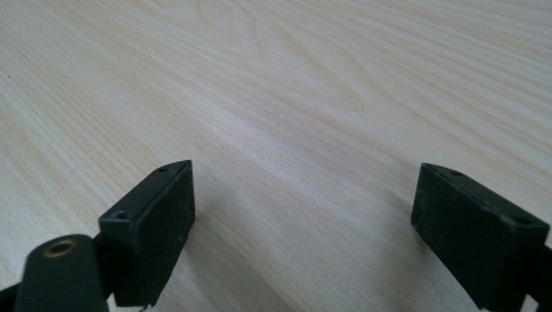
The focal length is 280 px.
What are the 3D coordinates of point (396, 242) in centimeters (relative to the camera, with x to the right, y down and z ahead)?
(4.2, 3.0, 9.8)

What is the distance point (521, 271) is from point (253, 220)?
73 millimetres

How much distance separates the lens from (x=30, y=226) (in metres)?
0.101

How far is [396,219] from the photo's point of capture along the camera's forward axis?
10.2 cm

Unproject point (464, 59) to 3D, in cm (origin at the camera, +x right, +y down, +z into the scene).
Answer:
(9.6, -4.9, 14.3)

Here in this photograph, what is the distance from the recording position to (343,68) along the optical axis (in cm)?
14.0

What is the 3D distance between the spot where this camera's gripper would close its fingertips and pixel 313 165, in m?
0.007

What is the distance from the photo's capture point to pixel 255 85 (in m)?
0.134

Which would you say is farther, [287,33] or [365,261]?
[287,33]

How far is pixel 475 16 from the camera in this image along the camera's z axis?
0.160 meters

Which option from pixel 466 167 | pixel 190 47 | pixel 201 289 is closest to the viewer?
pixel 201 289

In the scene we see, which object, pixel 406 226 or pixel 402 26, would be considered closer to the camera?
pixel 406 226

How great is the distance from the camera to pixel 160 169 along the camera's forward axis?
0.081 metres

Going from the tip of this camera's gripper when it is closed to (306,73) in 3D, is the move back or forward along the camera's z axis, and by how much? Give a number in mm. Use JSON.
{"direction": "forward", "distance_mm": 26}

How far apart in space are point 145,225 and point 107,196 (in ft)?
0.190

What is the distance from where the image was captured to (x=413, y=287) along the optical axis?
91mm

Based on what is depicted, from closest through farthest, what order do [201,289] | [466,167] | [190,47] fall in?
1. [201,289]
2. [466,167]
3. [190,47]

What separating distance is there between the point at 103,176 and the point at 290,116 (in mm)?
80

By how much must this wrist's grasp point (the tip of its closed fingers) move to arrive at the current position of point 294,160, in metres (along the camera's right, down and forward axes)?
(-0.001, -0.005, 0.002)

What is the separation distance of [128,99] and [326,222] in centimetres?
10.3

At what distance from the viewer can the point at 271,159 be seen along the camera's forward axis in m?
0.114

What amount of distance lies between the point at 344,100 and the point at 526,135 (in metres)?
0.078

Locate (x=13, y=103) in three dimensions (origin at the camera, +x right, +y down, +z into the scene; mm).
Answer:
(-119, -24, 128)

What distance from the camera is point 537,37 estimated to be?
151mm

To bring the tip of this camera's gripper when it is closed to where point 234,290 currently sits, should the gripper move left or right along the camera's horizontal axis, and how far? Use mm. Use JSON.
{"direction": "left", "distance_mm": 22}

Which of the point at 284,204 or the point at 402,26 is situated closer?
the point at 284,204
